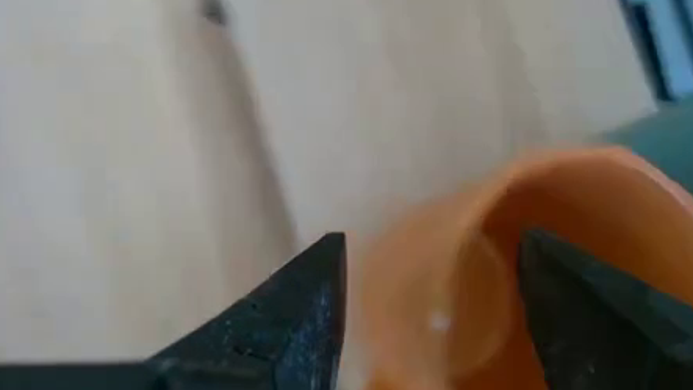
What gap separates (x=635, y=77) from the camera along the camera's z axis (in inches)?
9.31

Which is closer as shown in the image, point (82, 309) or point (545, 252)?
point (545, 252)

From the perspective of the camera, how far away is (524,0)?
222 millimetres

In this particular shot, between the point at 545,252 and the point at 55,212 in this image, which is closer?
the point at 545,252

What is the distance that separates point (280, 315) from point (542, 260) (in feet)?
0.16

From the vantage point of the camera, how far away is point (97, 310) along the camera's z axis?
0.679 feet

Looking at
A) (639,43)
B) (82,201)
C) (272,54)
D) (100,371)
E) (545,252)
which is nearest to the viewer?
(100,371)

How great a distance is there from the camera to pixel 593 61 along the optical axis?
0.754ft

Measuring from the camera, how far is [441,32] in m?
0.21

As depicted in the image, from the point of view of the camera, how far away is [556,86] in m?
0.22

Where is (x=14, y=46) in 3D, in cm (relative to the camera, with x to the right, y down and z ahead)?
(-13.2, -6.0, 20.9)

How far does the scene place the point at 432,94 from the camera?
205mm

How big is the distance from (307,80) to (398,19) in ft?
0.15

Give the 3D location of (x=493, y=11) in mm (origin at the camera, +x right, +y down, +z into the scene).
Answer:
(65, -80, 217)

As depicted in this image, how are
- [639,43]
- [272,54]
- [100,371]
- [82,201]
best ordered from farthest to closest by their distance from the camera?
1. [639,43]
2. [82,201]
3. [272,54]
4. [100,371]

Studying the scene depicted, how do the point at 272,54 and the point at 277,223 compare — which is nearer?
the point at 272,54

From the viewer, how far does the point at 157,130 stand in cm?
22.0

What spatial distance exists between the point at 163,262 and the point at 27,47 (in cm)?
10.2

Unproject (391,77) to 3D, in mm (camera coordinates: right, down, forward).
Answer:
(18, -47, 201)

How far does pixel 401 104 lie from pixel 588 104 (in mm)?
94

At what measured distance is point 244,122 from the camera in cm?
23.0

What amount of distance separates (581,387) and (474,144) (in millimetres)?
141

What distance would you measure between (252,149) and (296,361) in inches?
6.64
